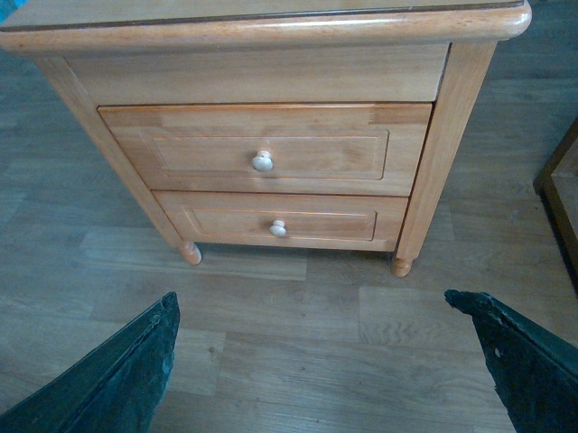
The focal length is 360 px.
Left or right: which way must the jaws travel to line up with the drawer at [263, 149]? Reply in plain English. Left, judging by the image.
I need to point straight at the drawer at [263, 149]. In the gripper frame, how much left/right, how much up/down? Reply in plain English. You'd move 4.0cm left and 6.9cm down.
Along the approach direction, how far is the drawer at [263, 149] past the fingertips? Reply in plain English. Roughly 33.3cm ahead of the tips.
